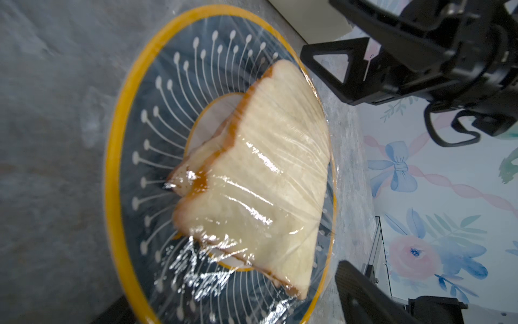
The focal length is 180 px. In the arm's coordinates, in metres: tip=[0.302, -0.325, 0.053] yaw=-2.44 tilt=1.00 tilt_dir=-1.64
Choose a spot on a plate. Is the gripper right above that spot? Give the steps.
Plate: pixel (209, 290)
Spot straight below the gripper: (247, 264)
Gap right in the image ≈ -0.009 m
Gap up in the image ≈ -0.016 m
Image right, in the arm's axes = (cos(yaw), sin(yaw)) = (cos(-2.44), sin(-2.44)) = (-0.764, -0.645)
Image up, in the arm's axes = (-sin(yaw), cos(yaw)) = (0.645, -0.764)
Move = gap right × image right + gap up × image up = -0.009 × (-0.764, -0.645) + (-0.016) × (0.645, -0.764) = (-0.003, 0.018) m
Target = tip + move = (0.302, -0.325) + (-0.003, 0.018) = (0.299, -0.307) m
Distance to move = √((-0.003)² + 0.018²) = 0.018 m
Lined up (within 0.02 m)? 0.018 < 0.02, so yes
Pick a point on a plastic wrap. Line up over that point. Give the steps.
Plastic wrap: pixel (225, 190)
Spot straight below the gripper: (247, 264)
Gap right in the image ≈ -0.017 m
Gap up in the image ≈ 0.036 m
Image right, in the arm's axes = (cos(yaw), sin(yaw)) = (cos(-2.44), sin(-2.44)) = (-0.764, -0.645)
Image up, in the arm's axes = (-sin(yaw), cos(yaw)) = (0.645, -0.764)
Move = gap right × image right + gap up × image up = -0.017 × (-0.764, -0.645) + 0.036 × (0.645, -0.764) = (0.036, -0.017) m
Target = tip + move = (0.302, -0.325) + (0.036, -0.017) = (0.338, -0.342) m
Distance to move = √(0.036² + (-0.017)²) = 0.040 m
Lined up before moving (within 0.02 m)? 0.040 ≥ 0.02, so no
